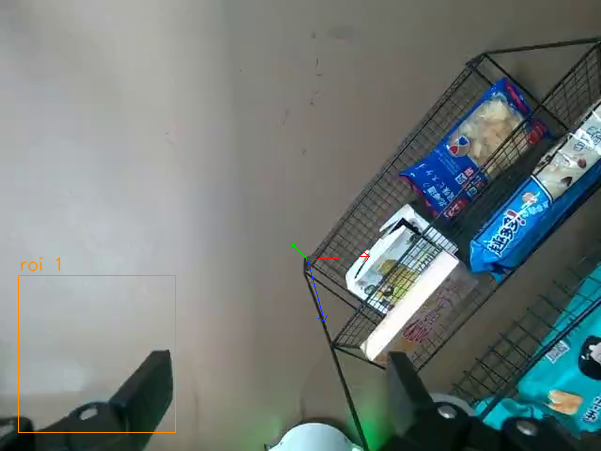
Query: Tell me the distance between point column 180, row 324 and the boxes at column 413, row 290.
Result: about 43.2 centimeters
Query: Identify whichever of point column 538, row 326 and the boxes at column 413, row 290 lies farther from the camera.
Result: point column 538, row 326
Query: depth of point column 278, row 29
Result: about 53.9 centimeters
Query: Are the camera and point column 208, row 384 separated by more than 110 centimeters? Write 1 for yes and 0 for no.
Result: 0
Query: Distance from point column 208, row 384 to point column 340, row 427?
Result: about 26.1 centimeters
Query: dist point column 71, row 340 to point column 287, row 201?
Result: about 48.3 centimeters
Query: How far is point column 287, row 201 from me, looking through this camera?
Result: about 59.4 centimeters
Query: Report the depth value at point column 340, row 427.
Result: about 68.3 centimeters
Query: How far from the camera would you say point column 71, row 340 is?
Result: about 67.0 centimeters
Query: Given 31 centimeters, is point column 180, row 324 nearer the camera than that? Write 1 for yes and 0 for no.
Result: 0
